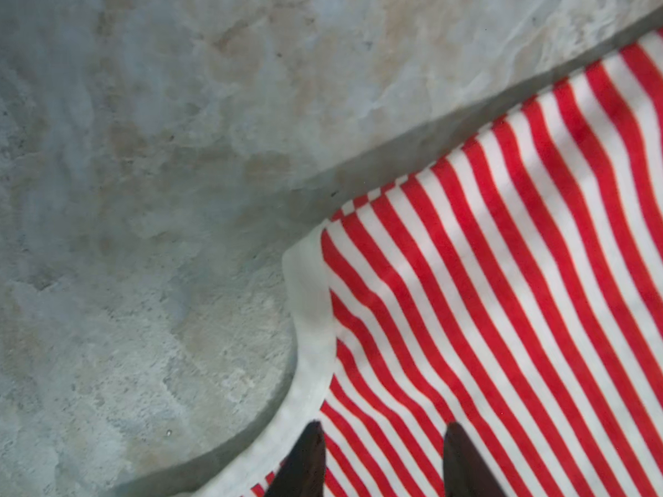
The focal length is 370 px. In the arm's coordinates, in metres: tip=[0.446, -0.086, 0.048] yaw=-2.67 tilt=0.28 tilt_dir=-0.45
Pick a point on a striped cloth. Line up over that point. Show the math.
Striped cloth: at (636, 287)
Going straight down, the gripper lands at: (399, 350)
Offset right in the image ≈ 0.073 m
Offset up in the image ≈ 0.027 m
Image right, in the arm's axes = (cos(yaw), sin(yaw)) = (cos(-2.67), sin(-2.67)) = (-0.891, -0.454)
Image up, in the arm's axes = (-sin(yaw), cos(yaw)) = (0.454, -0.891)
Move = offset right × image right + offset up × image up = 0.073 × (-0.891, -0.454) + 0.027 × (0.454, -0.891) = (-0.053, -0.057) m
New position = tip + move = (0.446, -0.086) + (-0.053, -0.057) = (0.393, -0.143) m
Distance to move = √((-0.053)² + (-0.057)²) = 0.078 m
Lined up before the move (within 0.02 m)? 0.078 ≥ 0.02, so no
